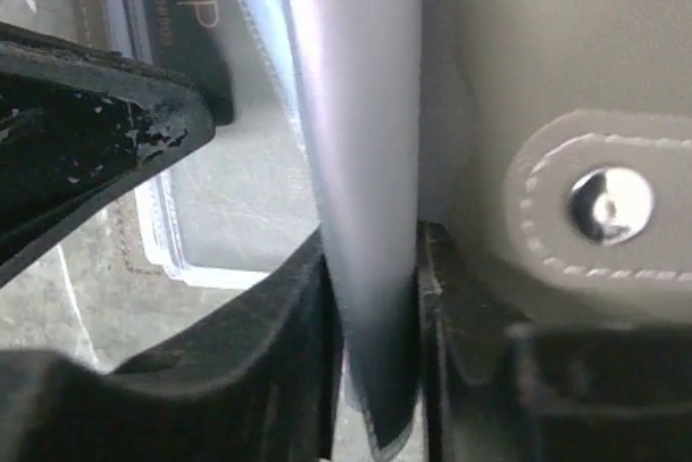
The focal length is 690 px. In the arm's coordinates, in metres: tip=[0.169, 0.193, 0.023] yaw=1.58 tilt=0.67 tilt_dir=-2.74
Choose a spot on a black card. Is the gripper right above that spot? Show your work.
Black card: at (194, 15)
Where the gripper would land: (407, 215)
Error right in the picture ≈ -0.051 m
Error up in the picture ≈ 0.046 m
Picture right, in the arm's axes = (cos(yaw), sin(yaw)) = (cos(1.58), sin(1.58)) = (-0.009, 1.000)
Picture up, in the arm's axes = (-sin(yaw), cos(yaw)) = (-1.000, -0.009)
Move = error right · picture right + error up · picture up = -0.051 · (-0.009, 1.000) + 0.046 · (-1.000, -0.009) = (-0.046, -0.051) m
New position = tip + move = (0.169, 0.193) + (-0.046, -0.051) = (0.123, 0.142) m
Distance to move = √((-0.046)² + (-0.051)²) = 0.069 m
Lined up (within 0.02 m)? 0.069 ≥ 0.02, so no
